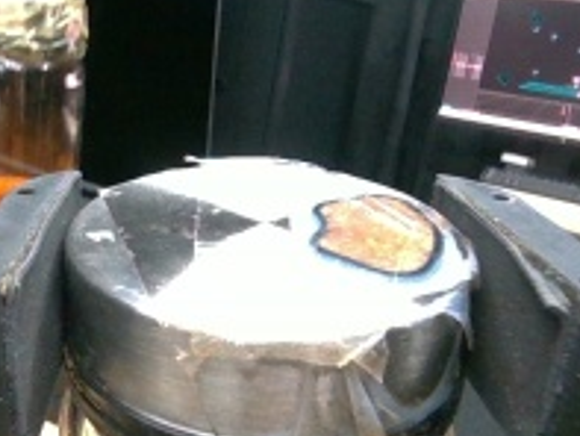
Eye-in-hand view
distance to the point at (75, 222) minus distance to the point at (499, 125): -1847 mm
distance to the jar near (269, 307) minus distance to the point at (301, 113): -1847 mm
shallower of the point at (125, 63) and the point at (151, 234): The point at (151, 234)
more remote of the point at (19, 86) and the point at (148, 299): The point at (19, 86)
